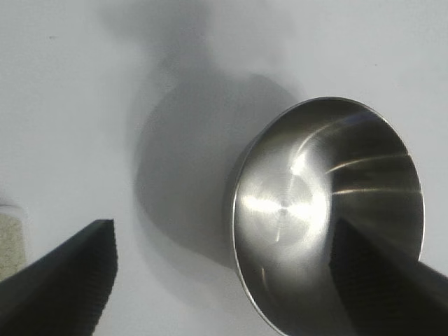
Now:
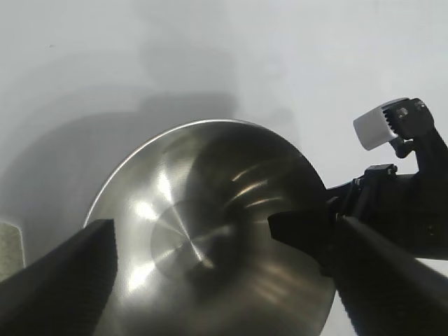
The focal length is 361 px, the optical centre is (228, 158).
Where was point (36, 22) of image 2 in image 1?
[35, 12]
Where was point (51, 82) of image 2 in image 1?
[50, 74]
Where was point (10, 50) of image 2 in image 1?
[9, 41]
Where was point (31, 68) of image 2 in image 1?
[30, 59]
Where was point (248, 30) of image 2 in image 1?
[250, 21]
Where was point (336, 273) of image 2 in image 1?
on the gripper
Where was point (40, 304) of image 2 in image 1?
on the gripper
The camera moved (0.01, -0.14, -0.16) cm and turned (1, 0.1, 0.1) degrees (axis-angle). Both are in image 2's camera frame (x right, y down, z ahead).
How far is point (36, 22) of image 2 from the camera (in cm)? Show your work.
Match in image 1: (35, 12)
Lens distortion: small
With the camera's turn undone = (35, 12) rotated by (-1, -0.1, -0.1) degrees = (35, 19)
Parallax in y = 19 - 22 = -3 px, too small to triangulate
Depth ≈ 31.9 cm
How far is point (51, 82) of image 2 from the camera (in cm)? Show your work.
Match in image 1: (50, 74)
Lens distortion: small
With the camera's turn undone = (50, 74) rotated by (-1, -0.1, -0.1) degrees = (50, 81)
Parallax in x = 50 - 51 = -1 px, too small to triangulate
Depth ≈ 32.0 cm
